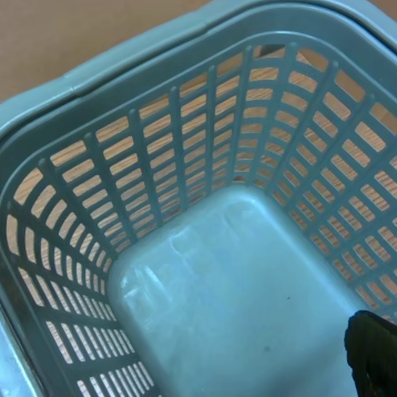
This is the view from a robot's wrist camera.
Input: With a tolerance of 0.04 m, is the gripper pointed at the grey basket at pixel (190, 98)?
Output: Yes.
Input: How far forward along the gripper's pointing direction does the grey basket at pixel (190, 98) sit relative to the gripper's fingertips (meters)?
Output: 0.193
